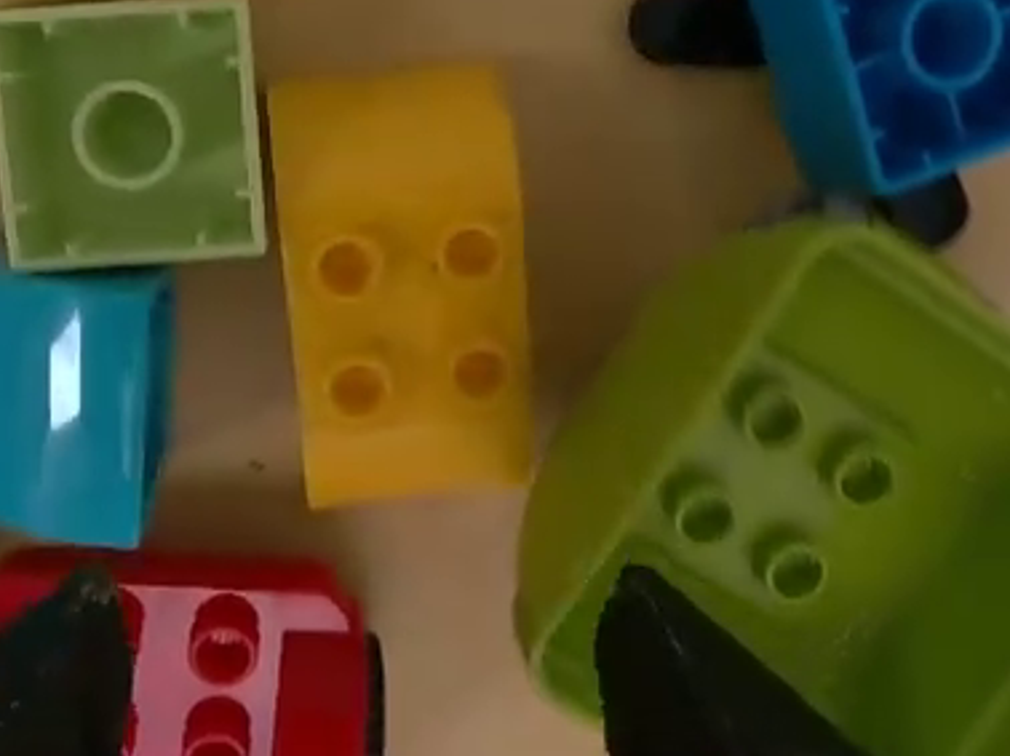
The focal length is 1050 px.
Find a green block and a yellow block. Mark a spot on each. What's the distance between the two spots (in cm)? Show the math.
Green block: pixel (126, 124), depth ≈ 13.5 cm
Yellow block: pixel (394, 164), depth ≈ 13.9 cm
Gap across the image ≈ 3.5 cm
Depth gap = 13.9 − 13.5 = 0.4 cm
Distance = √(gap across the image² + depth gap²) = √(3.5² + 0.4²) = 3.5 cm
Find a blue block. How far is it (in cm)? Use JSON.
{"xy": [928, 38], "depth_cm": 13.7}
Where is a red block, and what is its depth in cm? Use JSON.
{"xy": [252, 743], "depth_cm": 14.6}
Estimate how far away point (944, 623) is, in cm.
14.3
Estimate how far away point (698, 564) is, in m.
0.141
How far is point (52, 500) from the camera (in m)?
0.132
